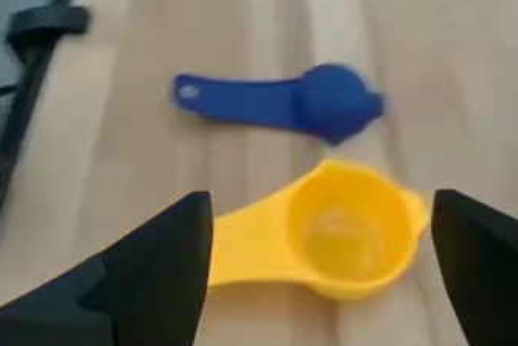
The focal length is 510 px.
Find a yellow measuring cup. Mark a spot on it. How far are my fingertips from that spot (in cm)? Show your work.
Where the fingertips would meet: pixel (321, 211), depth: about 10.9 cm
Yellow measuring cup: pixel (325, 237), depth: about 26.6 cm
Forward = object depth - fingertip depth = 26.6 - 10.9 = 15.7 cm
Right of the fingertips: about 1.8 cm
Down from the fingertips: about 4.1 cm
Total distance = sqrt(forward^2 + right^2 + down^2) = sqrt(15.7^2 + 1.8^2 + 4.1^2) = 16.3 cm
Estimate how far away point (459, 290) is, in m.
0.093
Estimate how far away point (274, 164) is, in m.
0.299
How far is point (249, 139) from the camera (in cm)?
31.0
